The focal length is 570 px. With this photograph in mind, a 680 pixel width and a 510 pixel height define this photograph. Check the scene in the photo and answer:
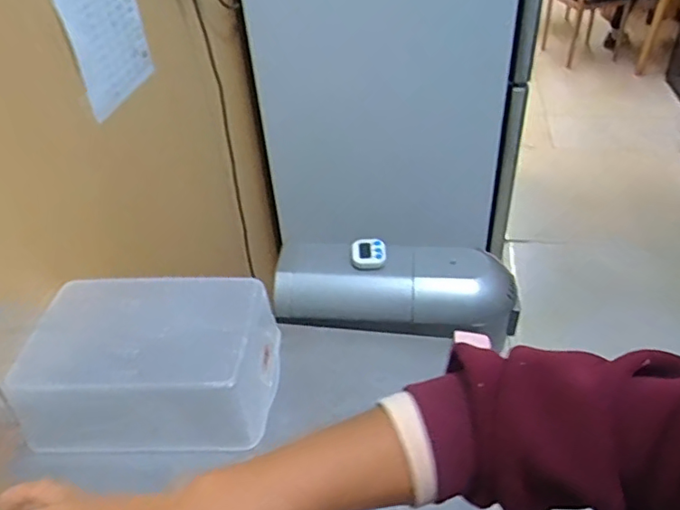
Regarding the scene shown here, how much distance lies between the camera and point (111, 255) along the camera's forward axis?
4.261 feet

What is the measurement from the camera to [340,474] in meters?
0.329

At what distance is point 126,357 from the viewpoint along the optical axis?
704 mm

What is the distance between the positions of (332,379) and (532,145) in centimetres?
212.8

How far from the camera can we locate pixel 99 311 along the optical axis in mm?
750

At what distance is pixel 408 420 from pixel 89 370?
0.483 m

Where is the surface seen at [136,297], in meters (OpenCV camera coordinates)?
(-0.272, 0.056, 0.770)

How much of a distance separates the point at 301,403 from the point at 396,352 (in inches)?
6.05

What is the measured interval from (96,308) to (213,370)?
18.9 cm

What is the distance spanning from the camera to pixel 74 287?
2.509 ft

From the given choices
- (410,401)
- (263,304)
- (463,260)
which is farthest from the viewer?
(463,260)

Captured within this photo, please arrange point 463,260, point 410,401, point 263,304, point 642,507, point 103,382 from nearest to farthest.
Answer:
point 642,507
point 410,401
point 103,382
point 263,304
point 463,260

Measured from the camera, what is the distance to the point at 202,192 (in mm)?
1334

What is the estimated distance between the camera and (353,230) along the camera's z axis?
2.171 m

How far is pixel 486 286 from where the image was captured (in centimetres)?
101.0

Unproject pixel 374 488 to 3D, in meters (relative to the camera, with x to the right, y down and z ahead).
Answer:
(0.021, 0.138, 0.332)

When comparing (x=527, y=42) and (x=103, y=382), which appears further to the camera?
(x=527, y=42)

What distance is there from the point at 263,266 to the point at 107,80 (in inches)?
27.31

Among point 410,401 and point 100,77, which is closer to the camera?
point 410,401

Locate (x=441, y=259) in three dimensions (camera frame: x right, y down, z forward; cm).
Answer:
(18.6, 0.9, 102.1)

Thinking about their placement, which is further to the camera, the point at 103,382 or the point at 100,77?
the point at 100,77

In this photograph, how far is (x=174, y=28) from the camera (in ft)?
3.622

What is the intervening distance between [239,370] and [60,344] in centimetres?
22.1
